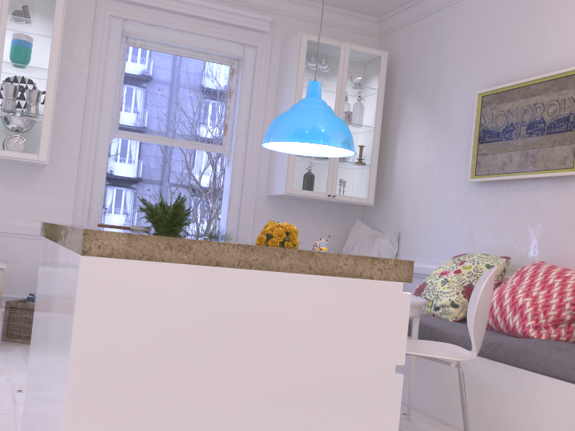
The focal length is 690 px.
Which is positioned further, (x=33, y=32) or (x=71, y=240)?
(x=33, y=32)

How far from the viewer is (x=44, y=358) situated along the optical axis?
5.23 feet

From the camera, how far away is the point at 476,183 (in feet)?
15.8

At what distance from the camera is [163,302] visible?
1.20m

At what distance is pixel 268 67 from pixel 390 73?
108 centimetres

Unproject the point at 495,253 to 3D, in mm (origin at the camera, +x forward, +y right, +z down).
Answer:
(4549, 1358, 250)

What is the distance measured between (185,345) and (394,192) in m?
4.70

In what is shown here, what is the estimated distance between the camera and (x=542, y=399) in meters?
3.05

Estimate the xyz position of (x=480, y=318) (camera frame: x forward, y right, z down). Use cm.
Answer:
(292, 81, 43)

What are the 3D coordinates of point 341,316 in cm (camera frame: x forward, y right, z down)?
(134, 10, 19)

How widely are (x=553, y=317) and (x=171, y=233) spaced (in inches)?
104

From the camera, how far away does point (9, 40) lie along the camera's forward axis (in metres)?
4.69

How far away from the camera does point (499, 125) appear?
4550 mm

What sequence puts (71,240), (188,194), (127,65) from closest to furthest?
(71,240)
(127,65)
(188,194)

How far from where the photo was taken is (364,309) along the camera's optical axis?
136 centimetres

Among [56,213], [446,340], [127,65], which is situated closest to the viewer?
[446,340]

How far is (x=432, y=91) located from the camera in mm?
5416

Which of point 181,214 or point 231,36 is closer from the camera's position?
point 181,214

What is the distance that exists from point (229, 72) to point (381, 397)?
4.82m

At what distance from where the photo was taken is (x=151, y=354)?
47.0 inches

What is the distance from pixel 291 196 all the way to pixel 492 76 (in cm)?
183

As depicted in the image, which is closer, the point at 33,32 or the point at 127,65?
the point at 33,32

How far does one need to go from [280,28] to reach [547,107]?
8.38ft
